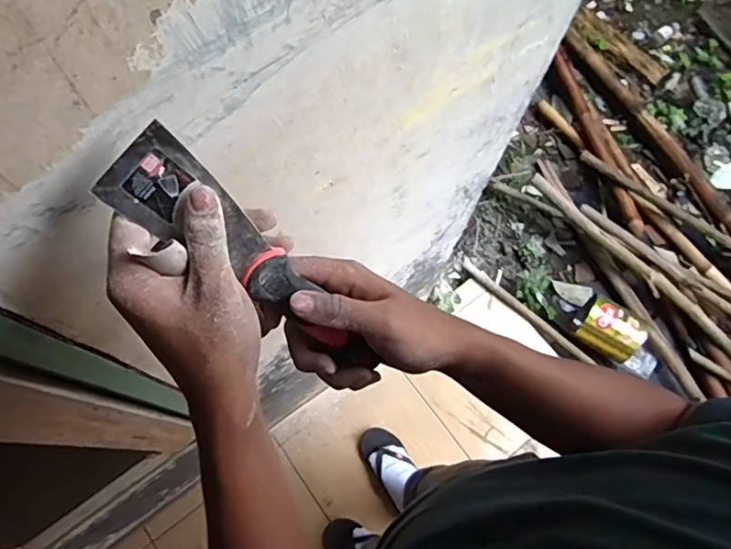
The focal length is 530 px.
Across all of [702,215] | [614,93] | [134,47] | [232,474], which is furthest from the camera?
[614,93]

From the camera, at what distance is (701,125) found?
6.507ft

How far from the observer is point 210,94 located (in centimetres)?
29.9

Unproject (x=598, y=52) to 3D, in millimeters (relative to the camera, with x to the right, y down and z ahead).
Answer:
(908, -866, 2112)

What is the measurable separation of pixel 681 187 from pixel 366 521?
1.537 meters

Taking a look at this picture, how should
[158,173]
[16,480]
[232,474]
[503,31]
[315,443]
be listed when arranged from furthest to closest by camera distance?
[315,443], [16,480], [503,31], [232,474], [158,173]

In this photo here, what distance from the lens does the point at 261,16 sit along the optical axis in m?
0.280

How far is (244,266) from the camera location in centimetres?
30.6

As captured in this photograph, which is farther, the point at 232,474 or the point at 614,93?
the point at 614,93

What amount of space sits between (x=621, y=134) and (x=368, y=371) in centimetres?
199.8

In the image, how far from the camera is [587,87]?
6.701 feet

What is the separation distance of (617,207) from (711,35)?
96.8cm

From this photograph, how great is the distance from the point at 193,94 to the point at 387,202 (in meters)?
0.367

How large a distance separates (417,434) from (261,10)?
4.442 feet

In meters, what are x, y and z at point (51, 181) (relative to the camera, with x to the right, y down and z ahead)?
(-0.165, -0.049, 0.273)

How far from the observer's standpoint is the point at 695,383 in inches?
61.70

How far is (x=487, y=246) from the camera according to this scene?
1.816 metres

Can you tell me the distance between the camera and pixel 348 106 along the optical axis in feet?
1.337

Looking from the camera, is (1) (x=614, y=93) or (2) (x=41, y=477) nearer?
(2) (x=41, y=477)

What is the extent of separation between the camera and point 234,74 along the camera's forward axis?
0.299m

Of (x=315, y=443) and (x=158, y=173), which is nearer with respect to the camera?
(x=158, y=173)

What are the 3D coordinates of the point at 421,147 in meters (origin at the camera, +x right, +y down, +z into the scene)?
(0.058, -0.134, 0.563)

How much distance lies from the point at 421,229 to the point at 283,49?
1.731 ft
